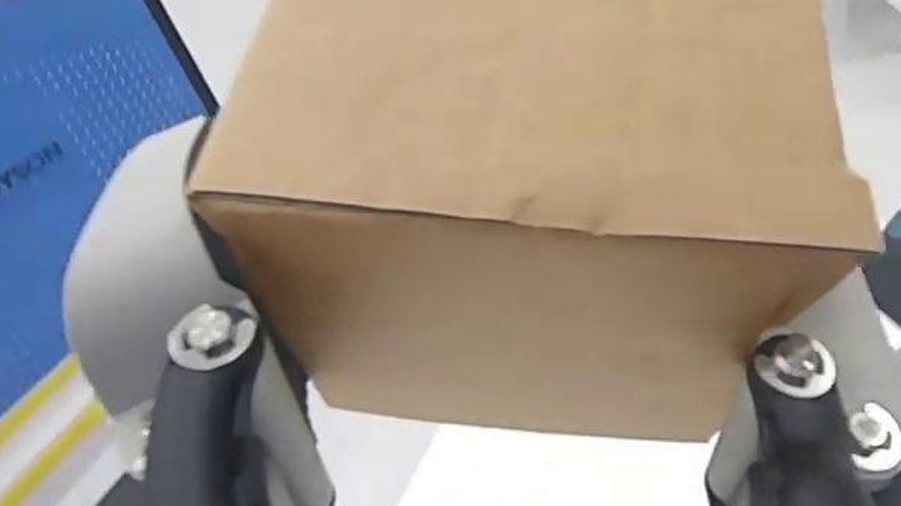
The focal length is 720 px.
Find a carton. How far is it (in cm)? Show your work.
Location: (537, 126)
Edges: (215, 126), (842, 140)
Size in pixels = √((842 - 215)² + (140 - 126)²) = 627 px
True size ≈ 7.5 cm
Distance = focal length × true size / size in pixels = 720 × 7.5 / 627 = 8.6 cm
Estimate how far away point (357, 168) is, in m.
0.082
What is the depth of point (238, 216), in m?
0.081
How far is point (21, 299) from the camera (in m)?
1.916
